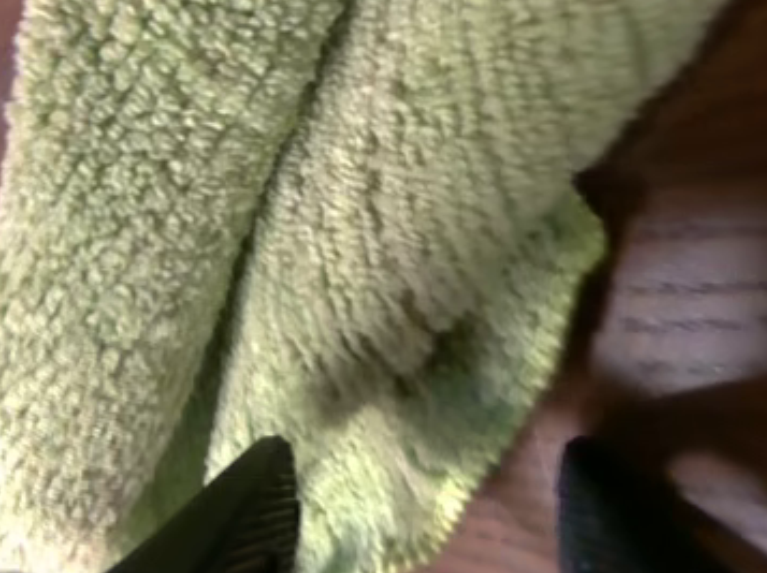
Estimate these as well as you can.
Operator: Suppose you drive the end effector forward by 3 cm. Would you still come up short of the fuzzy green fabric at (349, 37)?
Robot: no
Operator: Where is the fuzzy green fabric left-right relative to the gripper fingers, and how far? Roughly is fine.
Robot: 1 cm to the left
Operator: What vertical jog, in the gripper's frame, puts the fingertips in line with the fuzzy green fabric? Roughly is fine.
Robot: 6 cm up
